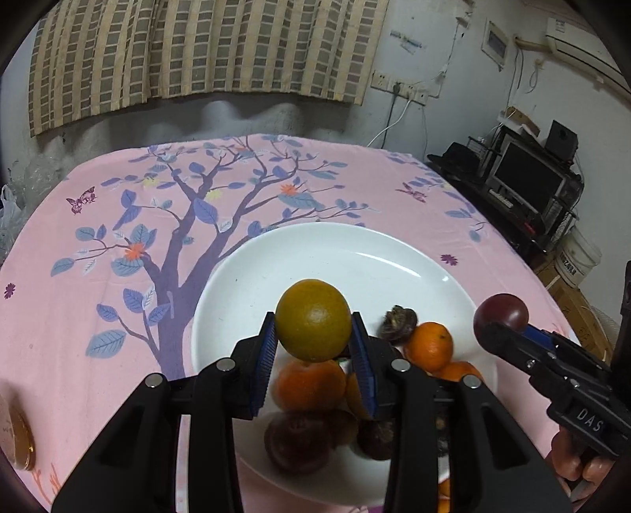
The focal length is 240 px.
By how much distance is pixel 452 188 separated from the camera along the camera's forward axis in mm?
495

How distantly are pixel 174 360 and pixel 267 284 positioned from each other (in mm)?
103

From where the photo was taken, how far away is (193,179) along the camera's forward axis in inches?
12.89

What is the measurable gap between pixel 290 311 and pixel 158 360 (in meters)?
0.129

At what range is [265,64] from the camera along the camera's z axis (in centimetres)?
62.4

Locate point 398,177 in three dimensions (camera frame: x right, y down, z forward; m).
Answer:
(0.192, -0.182, 0.493)

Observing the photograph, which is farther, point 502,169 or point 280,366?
point 502,169

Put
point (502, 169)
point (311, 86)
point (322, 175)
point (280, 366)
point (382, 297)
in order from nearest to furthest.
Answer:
point (280, 366) < point (382, 297) < point (322, 175) < point (311, 86) < point (502, 169)

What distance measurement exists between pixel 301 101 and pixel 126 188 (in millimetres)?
789

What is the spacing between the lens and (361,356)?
3.43 inches

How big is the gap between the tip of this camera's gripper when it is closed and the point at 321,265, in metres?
0.114

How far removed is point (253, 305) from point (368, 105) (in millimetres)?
1057

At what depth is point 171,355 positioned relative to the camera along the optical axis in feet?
0.500

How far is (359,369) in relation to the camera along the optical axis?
0.287ft

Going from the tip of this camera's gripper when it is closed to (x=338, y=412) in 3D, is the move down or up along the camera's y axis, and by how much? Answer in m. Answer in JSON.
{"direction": "down", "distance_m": 0.057}

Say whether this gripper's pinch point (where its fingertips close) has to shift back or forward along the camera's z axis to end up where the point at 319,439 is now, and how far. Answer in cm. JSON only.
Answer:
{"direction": "back", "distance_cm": 3.4}

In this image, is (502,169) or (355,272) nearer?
(355,272)

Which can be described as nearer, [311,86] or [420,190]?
[420,190]

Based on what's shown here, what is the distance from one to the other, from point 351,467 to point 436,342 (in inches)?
4.39

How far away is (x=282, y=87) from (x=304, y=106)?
135 mm

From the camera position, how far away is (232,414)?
6.4 centimetres

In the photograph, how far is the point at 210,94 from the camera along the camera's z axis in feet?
2.252

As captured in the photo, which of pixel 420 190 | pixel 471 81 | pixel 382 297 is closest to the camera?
pixel 382 297

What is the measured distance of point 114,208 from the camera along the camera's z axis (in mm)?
251

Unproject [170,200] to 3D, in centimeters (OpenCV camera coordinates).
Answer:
(-19.3, -8.1, 28.4)

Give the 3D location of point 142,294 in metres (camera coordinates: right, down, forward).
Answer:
(-0.156, 0.032, 0.183)

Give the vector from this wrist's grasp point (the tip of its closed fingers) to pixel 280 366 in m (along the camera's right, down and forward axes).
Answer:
(-0.023, 0.043, 0.033)
